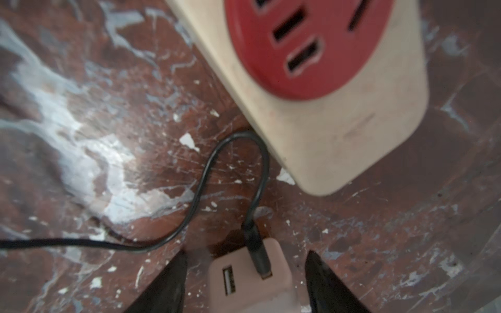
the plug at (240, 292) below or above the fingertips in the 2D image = below
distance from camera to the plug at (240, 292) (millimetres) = 80
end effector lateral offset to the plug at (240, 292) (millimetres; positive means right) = -2
